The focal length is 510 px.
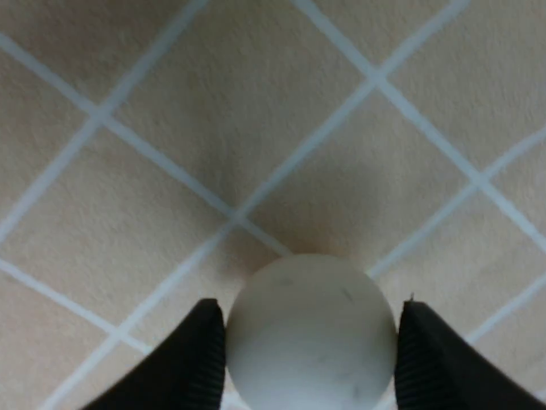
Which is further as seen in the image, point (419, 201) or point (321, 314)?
point (419, 201)

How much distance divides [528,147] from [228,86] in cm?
7.4

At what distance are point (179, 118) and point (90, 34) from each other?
0.079 ft

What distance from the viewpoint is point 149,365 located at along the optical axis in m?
0.088

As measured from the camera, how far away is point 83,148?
0.389 ft

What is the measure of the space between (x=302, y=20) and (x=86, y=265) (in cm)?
7.9

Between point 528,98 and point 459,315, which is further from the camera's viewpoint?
point 459,315

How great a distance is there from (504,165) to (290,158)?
0.176 feet

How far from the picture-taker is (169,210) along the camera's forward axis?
0.126 m

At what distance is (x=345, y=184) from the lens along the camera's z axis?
0.126 meters

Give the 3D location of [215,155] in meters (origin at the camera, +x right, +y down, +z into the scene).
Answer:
(-0.013, -0.012, 0.121)

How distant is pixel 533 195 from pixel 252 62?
0.259ft

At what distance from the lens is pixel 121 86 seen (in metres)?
0.113

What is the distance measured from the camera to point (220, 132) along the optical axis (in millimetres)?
119

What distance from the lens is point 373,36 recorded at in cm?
11.1

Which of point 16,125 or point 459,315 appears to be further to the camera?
point 459,315

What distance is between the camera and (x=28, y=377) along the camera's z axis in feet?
0.477

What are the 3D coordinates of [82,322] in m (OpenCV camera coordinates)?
(-0.050, 0.031, 0.138)

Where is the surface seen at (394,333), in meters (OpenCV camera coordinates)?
(0.026, 0.028, 0.110)

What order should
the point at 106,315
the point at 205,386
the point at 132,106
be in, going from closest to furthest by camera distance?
the point at 205,386
the point at 132,106
the point at 106,315

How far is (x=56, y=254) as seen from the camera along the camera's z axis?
0.425 ft

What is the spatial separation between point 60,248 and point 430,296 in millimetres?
98

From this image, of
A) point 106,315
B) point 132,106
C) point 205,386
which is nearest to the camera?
point 205,386
